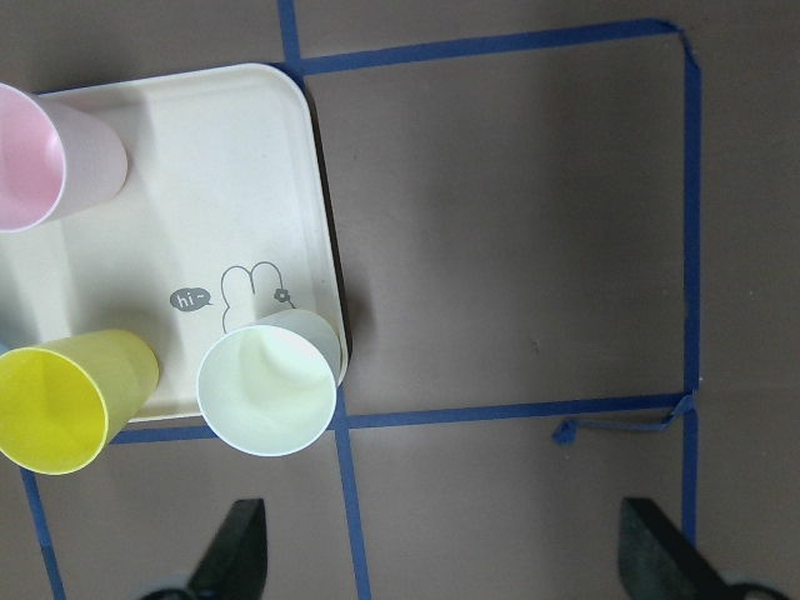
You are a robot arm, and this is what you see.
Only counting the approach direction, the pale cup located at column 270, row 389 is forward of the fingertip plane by 0.219 m.
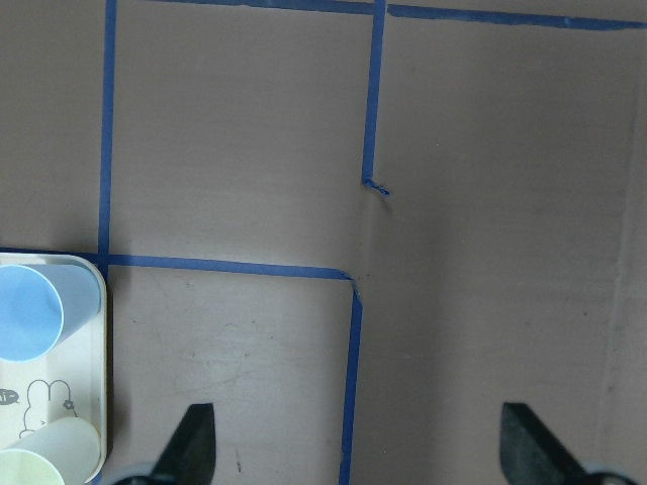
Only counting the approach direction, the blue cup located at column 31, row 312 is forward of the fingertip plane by 0.258 m.
